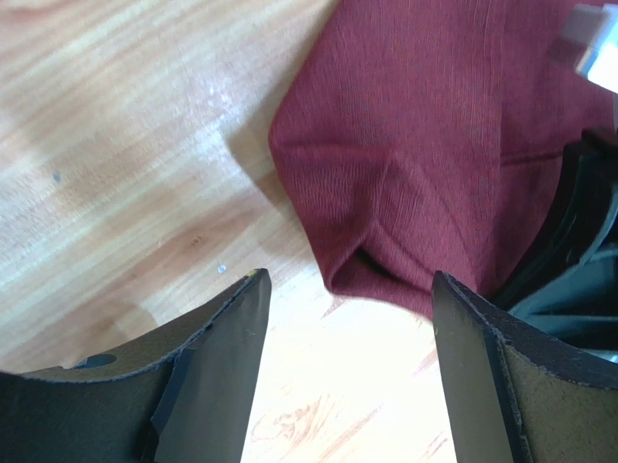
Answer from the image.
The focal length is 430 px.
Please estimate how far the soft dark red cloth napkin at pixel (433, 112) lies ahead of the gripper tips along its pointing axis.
3.8 inches along the approach axis.

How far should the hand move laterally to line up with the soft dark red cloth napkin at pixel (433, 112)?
I'd say 1.5 inches right.

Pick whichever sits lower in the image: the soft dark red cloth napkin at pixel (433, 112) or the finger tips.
In the image, the finger tips appear lower than the soft dark red cloth napkin at pixel (433, 112).

